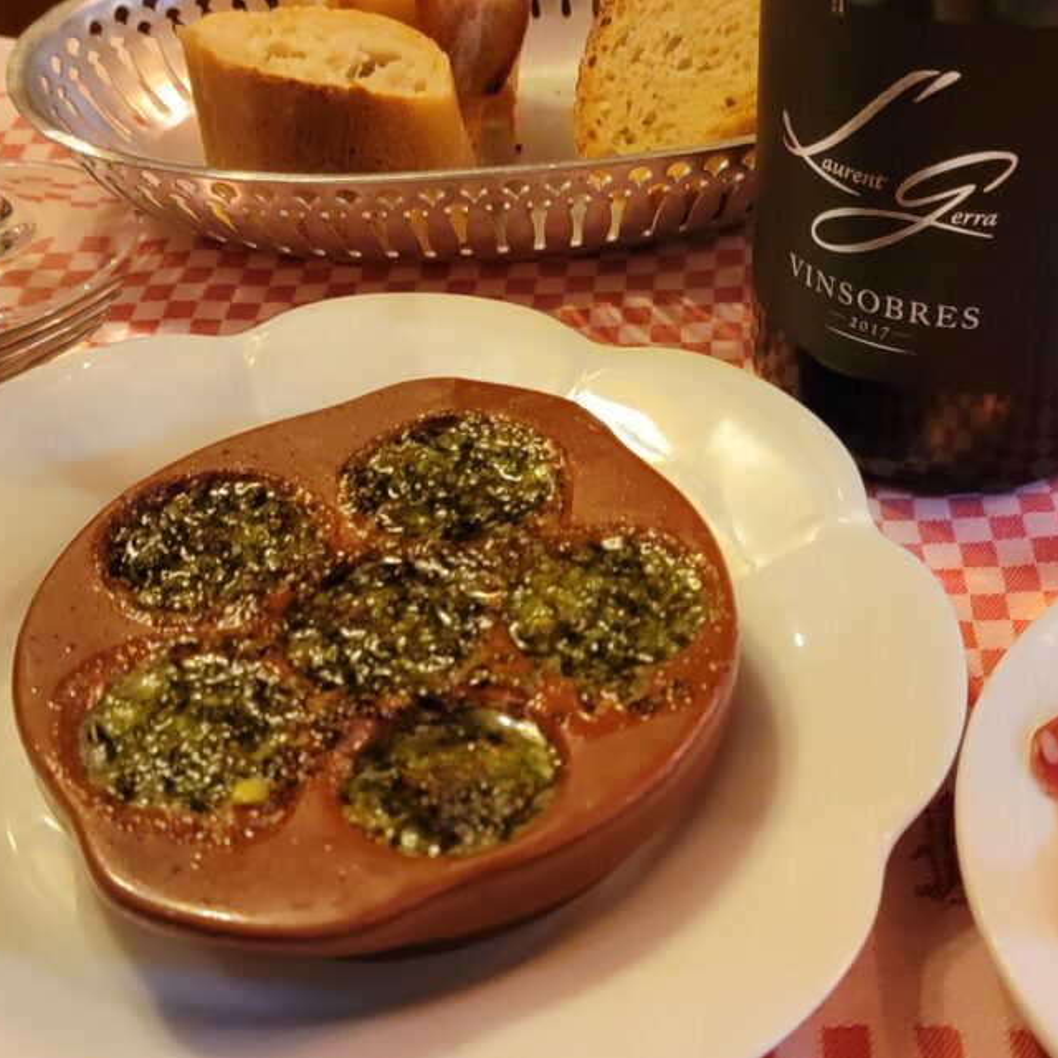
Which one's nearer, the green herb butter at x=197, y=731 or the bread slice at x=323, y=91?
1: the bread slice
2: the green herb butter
2
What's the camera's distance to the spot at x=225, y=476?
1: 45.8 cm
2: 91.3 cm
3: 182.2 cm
1
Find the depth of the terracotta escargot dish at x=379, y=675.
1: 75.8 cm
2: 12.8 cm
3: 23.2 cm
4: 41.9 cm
4
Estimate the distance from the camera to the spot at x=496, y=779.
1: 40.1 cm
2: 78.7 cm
1
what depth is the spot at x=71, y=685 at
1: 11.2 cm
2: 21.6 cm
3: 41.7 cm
3
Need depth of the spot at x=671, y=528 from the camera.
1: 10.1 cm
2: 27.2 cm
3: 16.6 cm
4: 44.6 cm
4
